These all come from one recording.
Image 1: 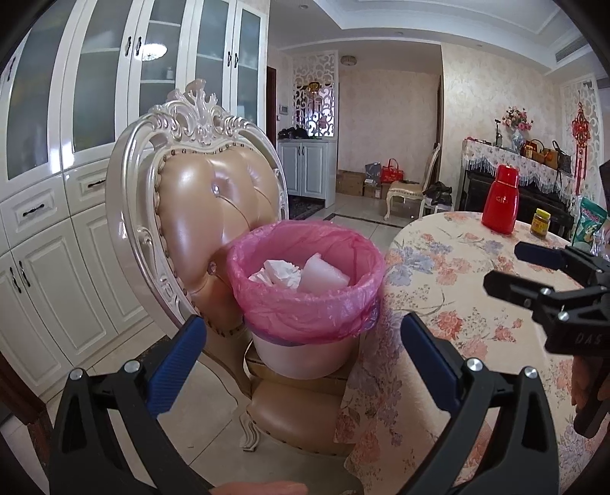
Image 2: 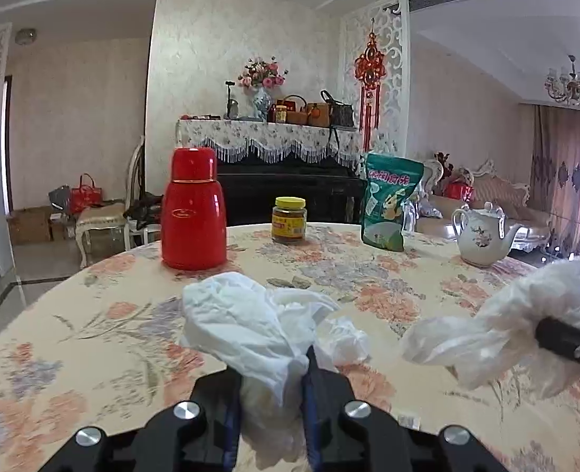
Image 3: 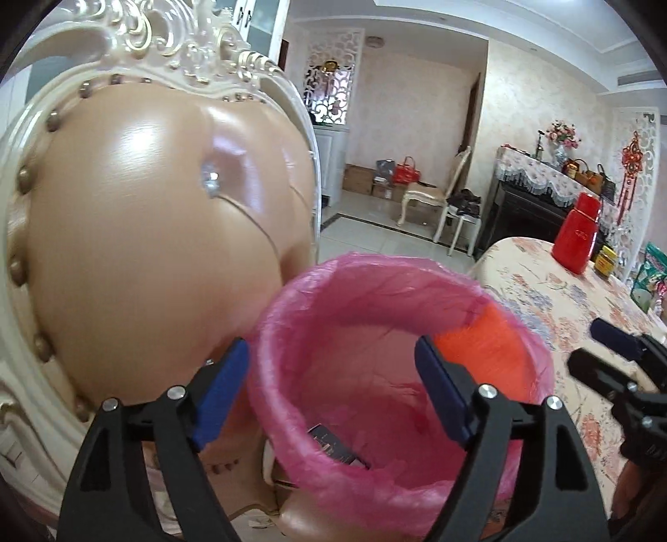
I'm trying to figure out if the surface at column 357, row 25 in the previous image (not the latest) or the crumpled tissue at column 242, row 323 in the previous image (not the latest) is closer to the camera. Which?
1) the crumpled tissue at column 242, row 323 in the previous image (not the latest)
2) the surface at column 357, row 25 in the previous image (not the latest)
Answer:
1) the crumpled tissue at column 242, row 323 in the previous image (not the latest)
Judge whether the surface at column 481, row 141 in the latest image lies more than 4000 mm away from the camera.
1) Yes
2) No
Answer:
2) No
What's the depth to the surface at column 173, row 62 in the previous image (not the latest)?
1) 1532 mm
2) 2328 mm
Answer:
2) 2328 mm
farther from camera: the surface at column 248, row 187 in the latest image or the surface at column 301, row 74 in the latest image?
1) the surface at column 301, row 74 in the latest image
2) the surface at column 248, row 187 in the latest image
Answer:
1) the surface at column 301, row 74 in the latest image
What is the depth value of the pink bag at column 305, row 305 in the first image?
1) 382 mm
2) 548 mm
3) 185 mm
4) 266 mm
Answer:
4) 266 mm
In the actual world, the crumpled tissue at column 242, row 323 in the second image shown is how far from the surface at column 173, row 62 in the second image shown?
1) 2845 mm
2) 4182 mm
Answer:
1) 2845 mm
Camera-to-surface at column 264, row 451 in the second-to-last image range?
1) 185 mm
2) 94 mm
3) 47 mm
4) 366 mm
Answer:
2) 94 mm
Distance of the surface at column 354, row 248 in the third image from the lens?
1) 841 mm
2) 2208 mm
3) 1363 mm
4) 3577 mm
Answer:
2) 2208 mm
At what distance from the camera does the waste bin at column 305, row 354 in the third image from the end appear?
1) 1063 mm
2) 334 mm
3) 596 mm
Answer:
2) 334 mm
